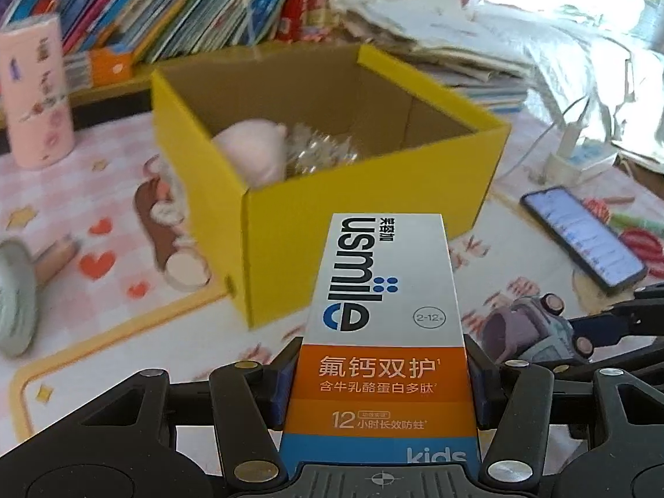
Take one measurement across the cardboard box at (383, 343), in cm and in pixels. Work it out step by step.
Actual size ≈ 4.3 cm
Edges: (302, 343), (463, 344)
Apparent size = sqrt((463 - 302)^2 + (344 - 343)^2) = 161 px
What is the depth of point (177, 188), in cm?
35.1
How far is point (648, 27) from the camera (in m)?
2.275
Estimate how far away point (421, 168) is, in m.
0.304
